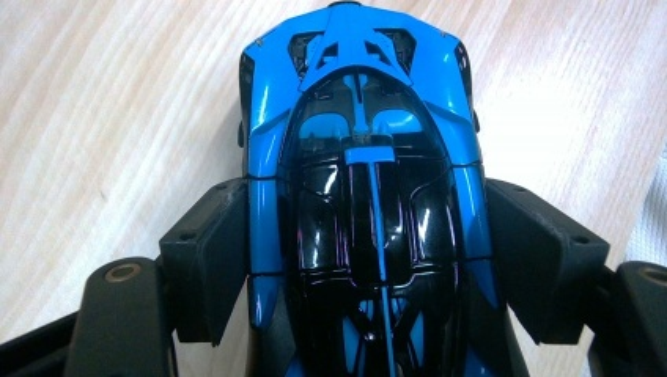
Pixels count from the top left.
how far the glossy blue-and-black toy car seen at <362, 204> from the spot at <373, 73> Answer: Approx. 3.6 centimetres.
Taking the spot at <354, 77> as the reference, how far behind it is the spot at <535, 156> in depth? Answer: Approx. 4.6 centimetres.
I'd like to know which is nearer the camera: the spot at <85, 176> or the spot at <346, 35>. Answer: The spot at <346, 35>.
